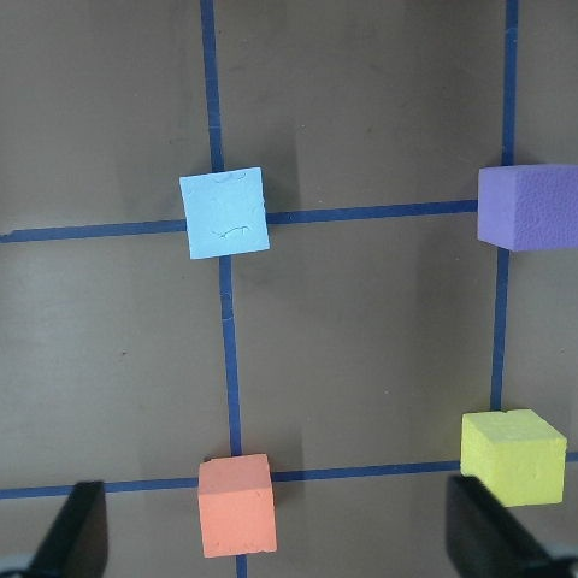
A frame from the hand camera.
Query: How far do the fingertips need to slide left or right to match up with the block at pixel (235, 484)?
Result: left: 1.1 centimetres
Query: What is the remaining forward travel for the fingers to reach the block at pixel (235, 484)?
a. 16.2 centimetres
b. 29.0 centimetres
c. 9.1 centimetres
d. 5.1 centimetres
Result: b
